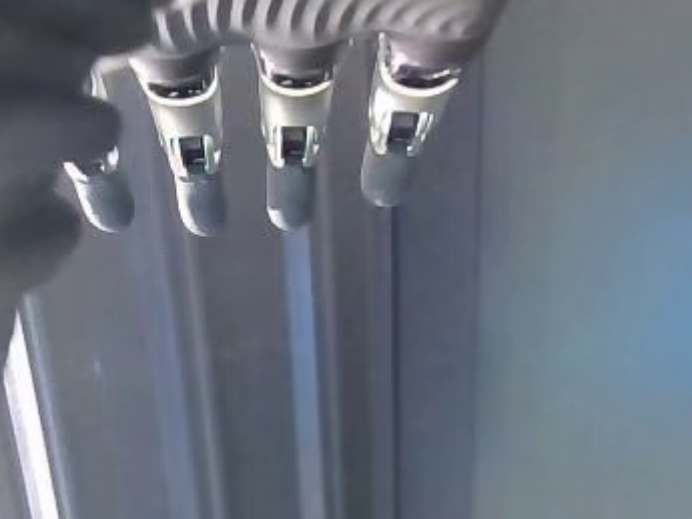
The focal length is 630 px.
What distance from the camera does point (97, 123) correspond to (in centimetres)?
6.6

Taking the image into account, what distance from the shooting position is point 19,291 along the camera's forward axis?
0.216 feet

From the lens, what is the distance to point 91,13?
0.185ft

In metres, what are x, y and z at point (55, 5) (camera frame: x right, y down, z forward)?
(-0.024, -0.021, 0.052)

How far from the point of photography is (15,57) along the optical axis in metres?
0.051

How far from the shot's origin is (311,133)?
0.544 ft

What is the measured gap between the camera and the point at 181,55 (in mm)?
120

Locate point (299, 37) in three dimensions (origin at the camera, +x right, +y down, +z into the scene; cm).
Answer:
(-0.7, -3.2, 9.5)

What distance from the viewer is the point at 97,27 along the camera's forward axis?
0.058 meters

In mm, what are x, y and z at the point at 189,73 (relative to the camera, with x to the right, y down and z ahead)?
(-36, -42, 145)

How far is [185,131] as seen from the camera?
0.534 ft

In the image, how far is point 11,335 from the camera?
0.230 ft
